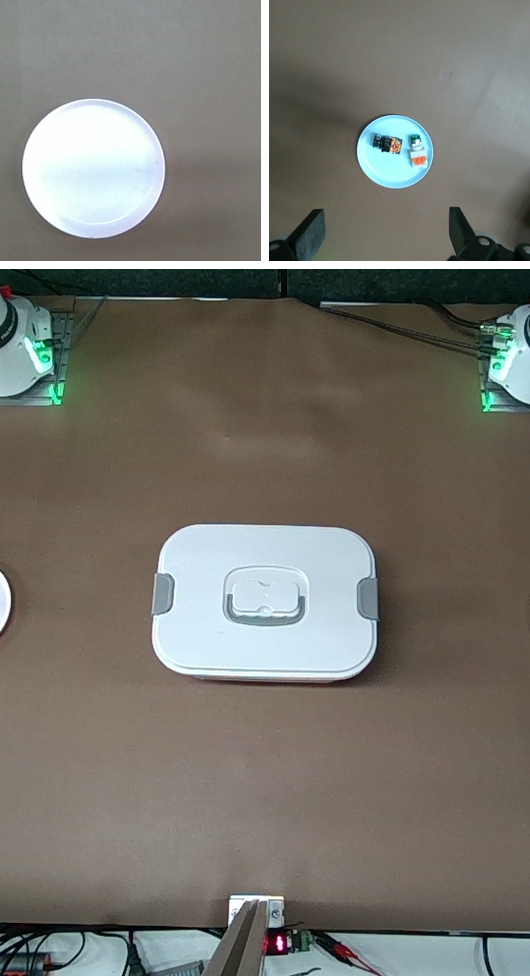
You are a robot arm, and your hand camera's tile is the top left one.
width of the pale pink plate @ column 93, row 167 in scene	187 millimetres
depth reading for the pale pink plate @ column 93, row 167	576 millimetres
